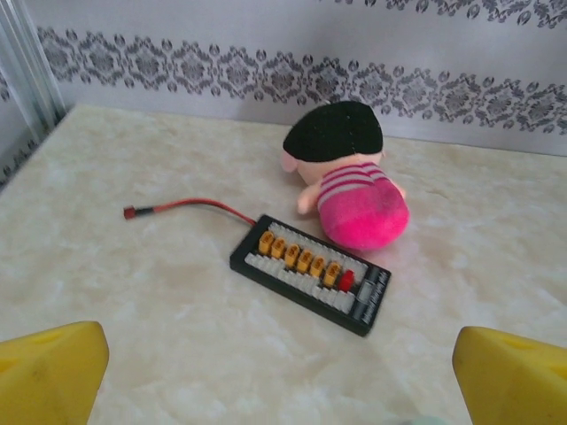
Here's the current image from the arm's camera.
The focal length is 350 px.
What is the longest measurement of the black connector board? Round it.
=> Around 14 cm.
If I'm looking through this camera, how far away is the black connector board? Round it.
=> Around 32 cm.
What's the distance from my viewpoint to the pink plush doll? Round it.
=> Around 37 cm.
